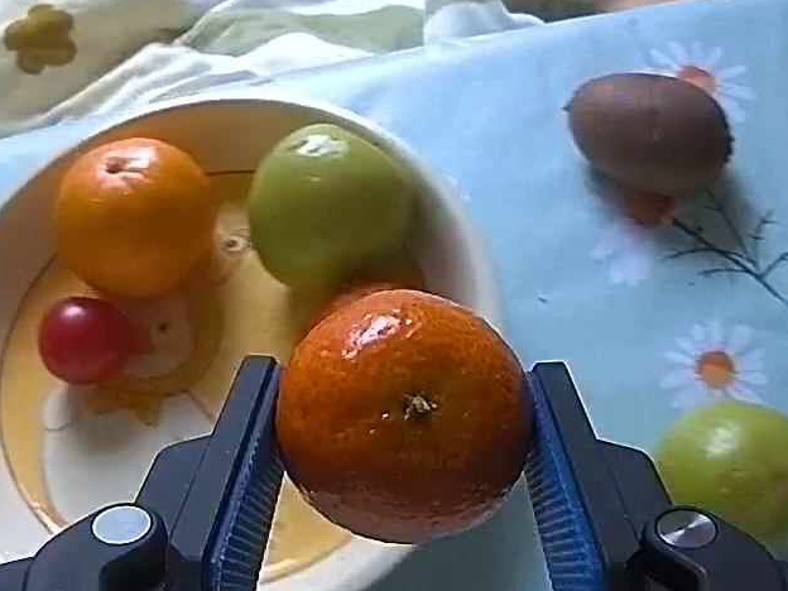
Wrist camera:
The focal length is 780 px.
To make the mandarin located at column 400, row 399 as far from the camera as the green fruit located at column 331, row 200, which way would the mandarin located at column 400, row 399 need to move, away from the camera or toward the camera? -> away from the camera
The white dish located at column 225, row 131 should sit in the middle of the final image. Adding canvas is not allowed, only trimming: which side, left or right? -> right
Which side of the frame should the arm head for if it wants to avoid the white dish located at column 225, row 131: left or right? -> right
